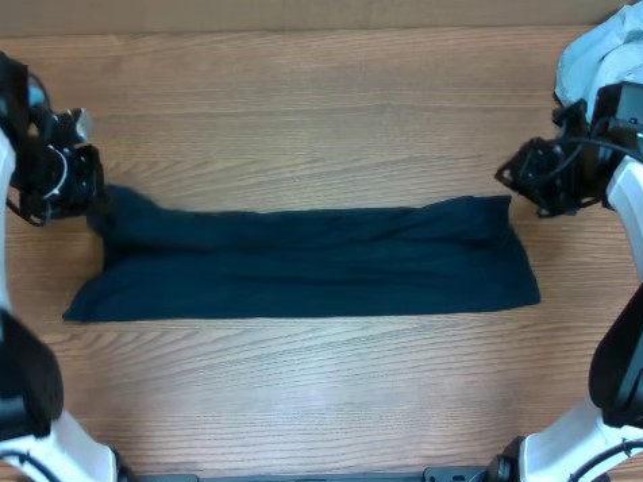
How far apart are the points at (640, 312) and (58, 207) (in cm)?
58.3
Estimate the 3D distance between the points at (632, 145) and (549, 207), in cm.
20.6
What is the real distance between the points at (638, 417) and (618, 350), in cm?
5.5
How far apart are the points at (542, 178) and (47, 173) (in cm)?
58.6
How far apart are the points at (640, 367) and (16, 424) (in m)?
0.482
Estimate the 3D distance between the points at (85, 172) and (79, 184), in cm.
1.6
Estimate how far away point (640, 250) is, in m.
0.539
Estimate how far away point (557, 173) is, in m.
0.746
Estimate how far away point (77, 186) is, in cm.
69.7
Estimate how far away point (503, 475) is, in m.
0.698
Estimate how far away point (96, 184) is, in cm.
69.0
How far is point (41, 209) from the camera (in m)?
0.706
